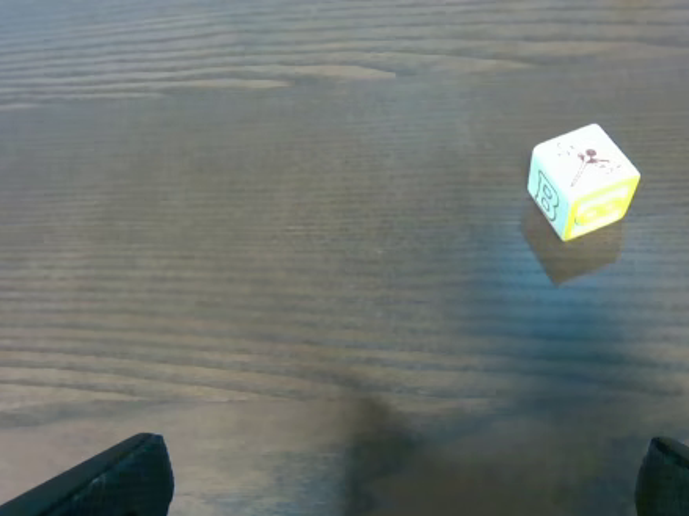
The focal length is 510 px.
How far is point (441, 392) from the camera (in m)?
0.191
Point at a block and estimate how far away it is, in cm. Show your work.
Pixel: (581, 174)
Edge pixels: (540, 209), (622, 152)
Size in the image = √((622 − 540)² + (209 − 152)²) = 100 px
Real size ≈ 3.8 cm
Depth = focal length × real size ÷ size in the image = 510 × 3.8 ÷ 100 = 19.4 cm
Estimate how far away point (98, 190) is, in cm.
26.6
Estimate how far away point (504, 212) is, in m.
0.227
